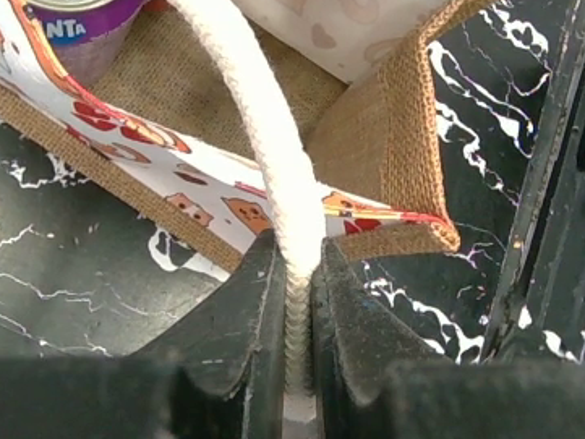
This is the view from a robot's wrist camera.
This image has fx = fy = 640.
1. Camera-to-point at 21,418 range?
Approximately 0.033 m
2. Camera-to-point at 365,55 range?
Approximately 0.331 m
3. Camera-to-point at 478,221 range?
Approximately 0.412 m
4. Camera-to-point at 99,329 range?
Approximately 0.300 m
